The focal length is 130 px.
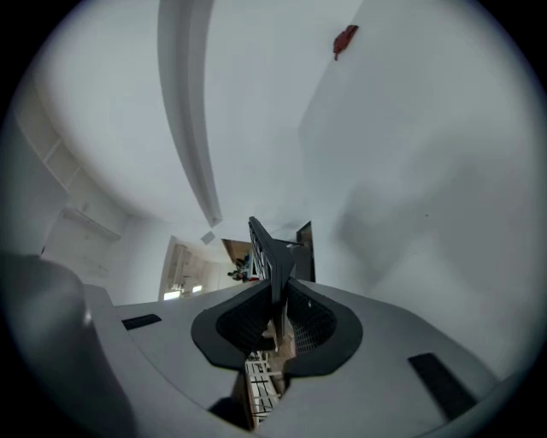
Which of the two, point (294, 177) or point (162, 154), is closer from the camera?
point (162, 154)

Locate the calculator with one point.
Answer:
(269, 251)

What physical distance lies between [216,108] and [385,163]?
77.4 cm

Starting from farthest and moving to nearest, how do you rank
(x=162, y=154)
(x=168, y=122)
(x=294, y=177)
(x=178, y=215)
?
(x=178, y=215), (x=294, y=177), (x=162, y=154), (x=168, y=122)

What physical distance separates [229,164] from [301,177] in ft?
1.87

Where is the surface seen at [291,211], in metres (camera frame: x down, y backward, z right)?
(-0.062, -1.492, 0.183)

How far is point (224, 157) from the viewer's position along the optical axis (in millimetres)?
822

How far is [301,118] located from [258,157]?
37.7 centimetres

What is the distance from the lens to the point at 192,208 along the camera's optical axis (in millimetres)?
1130

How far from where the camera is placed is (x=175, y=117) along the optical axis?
1.524 feet

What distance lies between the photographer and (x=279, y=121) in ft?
2.04

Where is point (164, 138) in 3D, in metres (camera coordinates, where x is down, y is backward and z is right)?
(-0.419, -0.495, -0.588)

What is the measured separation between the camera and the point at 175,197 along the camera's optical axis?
0.96 metres

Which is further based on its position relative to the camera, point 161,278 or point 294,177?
point 161,278

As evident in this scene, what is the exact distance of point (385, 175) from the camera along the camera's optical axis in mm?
174

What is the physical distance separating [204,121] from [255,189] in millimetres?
670

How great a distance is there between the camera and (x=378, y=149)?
183 millimetres

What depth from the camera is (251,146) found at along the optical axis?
29.98 inches
